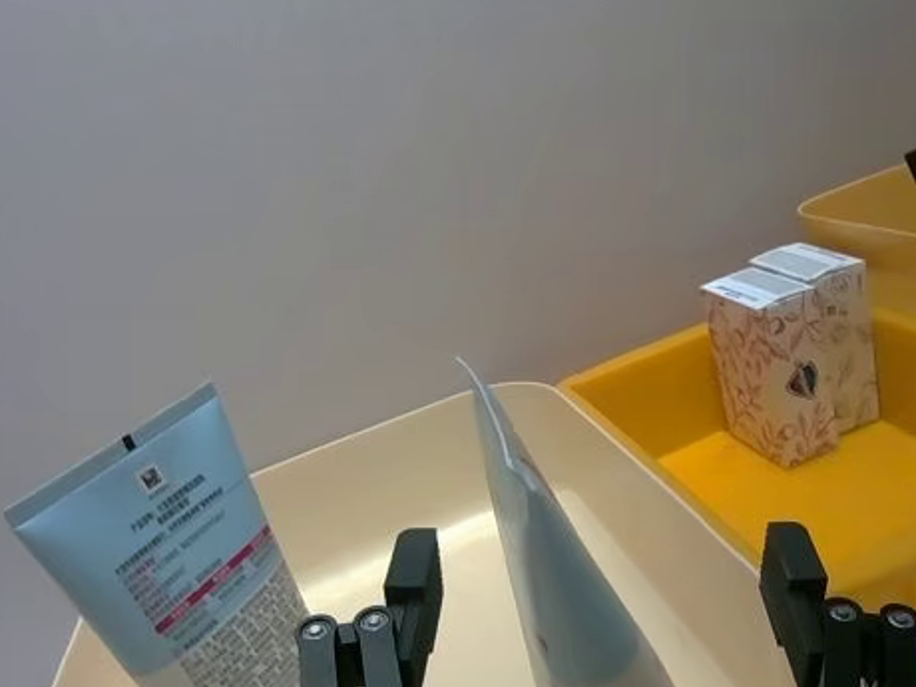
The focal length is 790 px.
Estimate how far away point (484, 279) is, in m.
0.45
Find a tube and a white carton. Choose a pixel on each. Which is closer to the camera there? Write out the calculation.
Tube: at (154, 538), depth ≈ 23.8 cm
White carton: at (761, 315), depth ≈ 39.5 cm
Comparison: 23.8 < 39.5
Answer: tube
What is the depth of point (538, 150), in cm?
43.6
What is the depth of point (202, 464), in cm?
25.7
